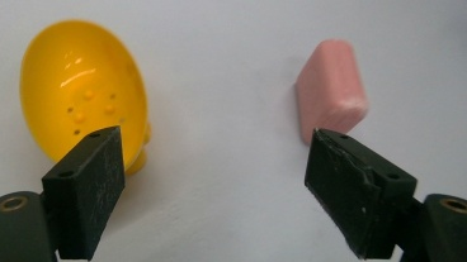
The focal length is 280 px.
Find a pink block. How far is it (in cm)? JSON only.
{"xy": [331, 96], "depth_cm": 19.8}
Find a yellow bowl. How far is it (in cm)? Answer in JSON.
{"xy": [83, 91], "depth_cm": 20.4}
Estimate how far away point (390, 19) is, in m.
0.342
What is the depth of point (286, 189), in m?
0.215
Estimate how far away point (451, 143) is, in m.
0.258
